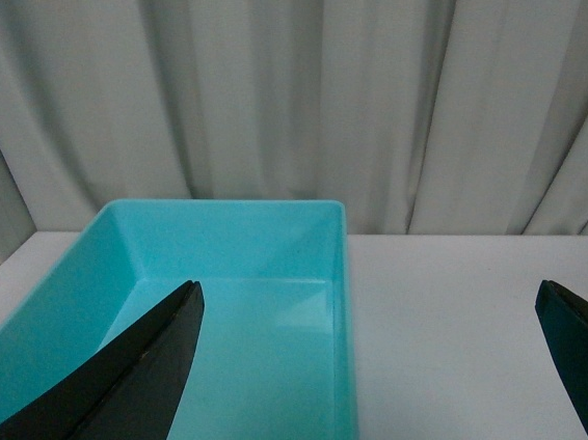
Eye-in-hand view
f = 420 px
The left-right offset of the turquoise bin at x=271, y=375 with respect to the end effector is 5.7 centimetres left.
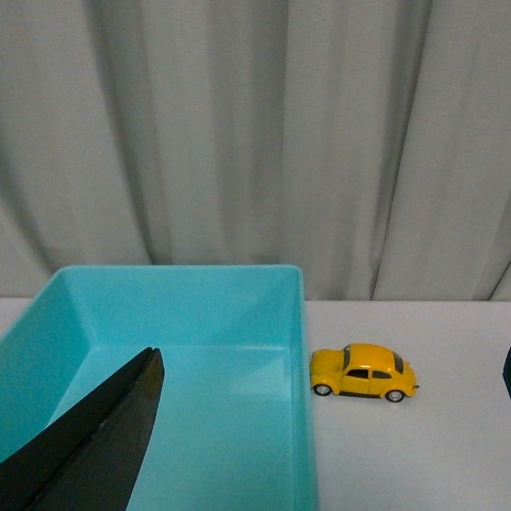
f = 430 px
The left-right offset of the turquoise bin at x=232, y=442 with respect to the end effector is 5.7 centimetres left.
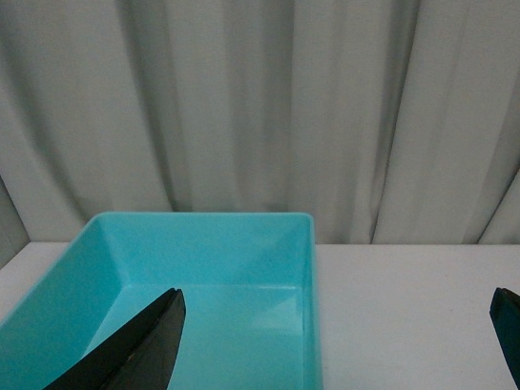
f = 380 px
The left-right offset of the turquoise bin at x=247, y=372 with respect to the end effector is 5.7 centimetres left.
